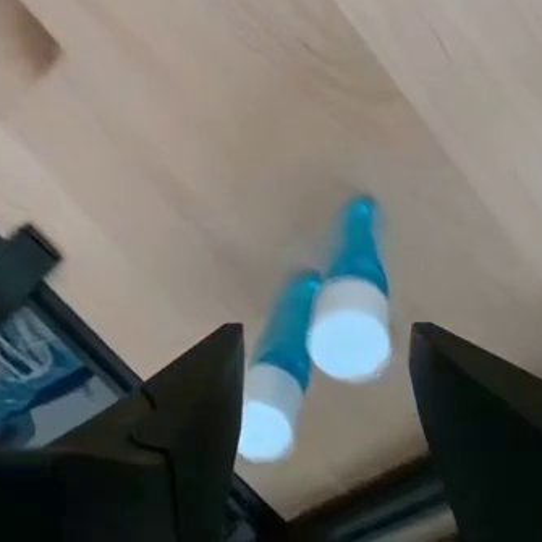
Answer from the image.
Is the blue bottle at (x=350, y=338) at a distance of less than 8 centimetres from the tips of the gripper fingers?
Yes
